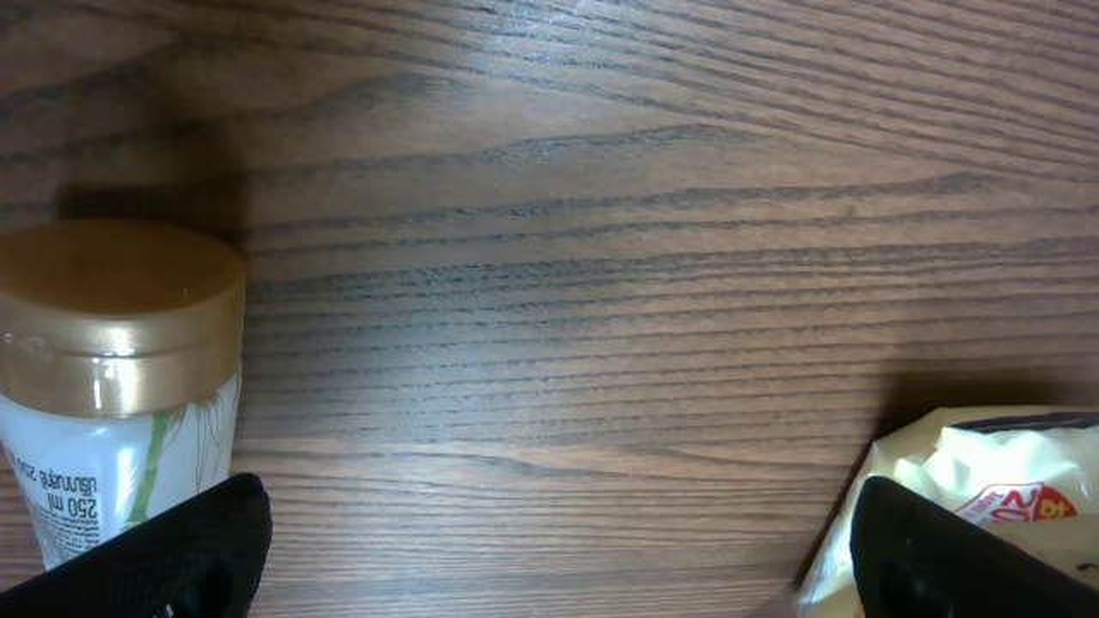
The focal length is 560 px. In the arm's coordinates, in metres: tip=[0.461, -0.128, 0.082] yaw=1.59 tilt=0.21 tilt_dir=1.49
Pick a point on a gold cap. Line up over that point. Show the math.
Gold cap: at (112, 368)
Spot straight below the gripper: (491, 290)
Error right in the picture ≈ -0.082 m
Error up in the picture ≈ 0.012 m (measured in the arm's xy plane; from this camera angle, the point appears below the landing spot)
Picture right, in the arm's axes = (cos(yaw), sin(yaw)) = (cos(1.59), sin(1.59)) = (-0.019, 1.000)
Picture up, in the arm's axes = (-sin(yaw), cos(yaw)) = (-1.000, -0.019)
Move = error right · picture right + error up · picture up = -0.082 · (-0.019, 1.000) + 0.012 · (-1.000, -0.019) = (-0.010, -0.082) m
Target = tip + move = (0.461, -0.128) + (-0.010, -0.082) = (0.451, -0.210) m
Distance to move = √((-0.010)² + (-0.082)²) = 0.083 m
Lined up before moving (within 0.02 m)? 0.083 ≥ 0.02, so no
